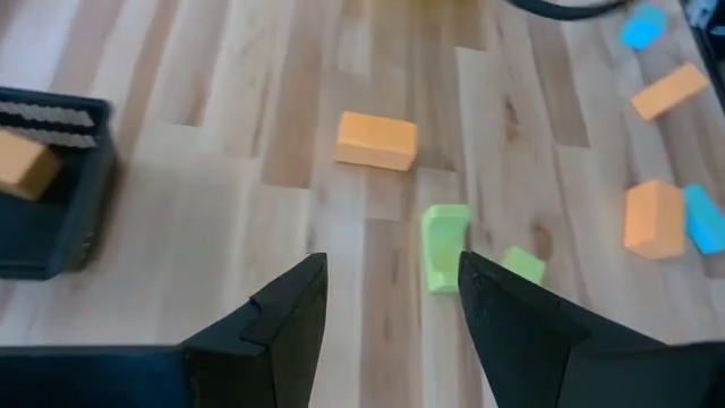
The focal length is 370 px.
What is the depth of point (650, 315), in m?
0.302
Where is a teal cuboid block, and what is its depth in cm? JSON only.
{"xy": [706, 221], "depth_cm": 32.9}
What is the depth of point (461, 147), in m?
0.330
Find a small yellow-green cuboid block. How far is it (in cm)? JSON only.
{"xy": [446, 217], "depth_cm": 26.9}
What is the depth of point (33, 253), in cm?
23.6
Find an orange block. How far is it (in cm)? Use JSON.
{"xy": [376, 139], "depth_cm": 28.3}
